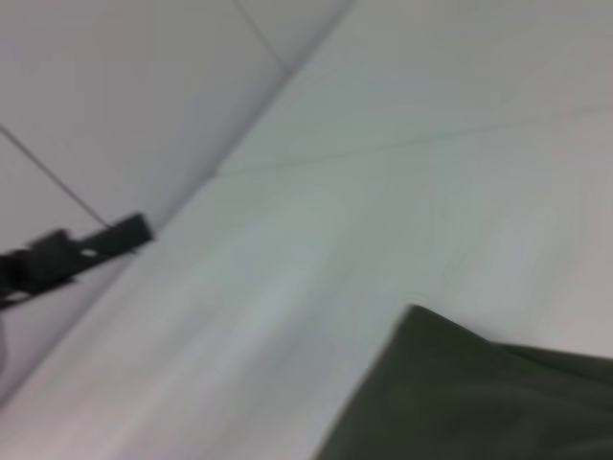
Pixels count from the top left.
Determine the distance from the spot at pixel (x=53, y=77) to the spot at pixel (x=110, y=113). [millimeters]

84 mm

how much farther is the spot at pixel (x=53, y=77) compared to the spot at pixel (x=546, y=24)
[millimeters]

220 mm

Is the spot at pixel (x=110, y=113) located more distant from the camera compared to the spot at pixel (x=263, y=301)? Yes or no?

Yes

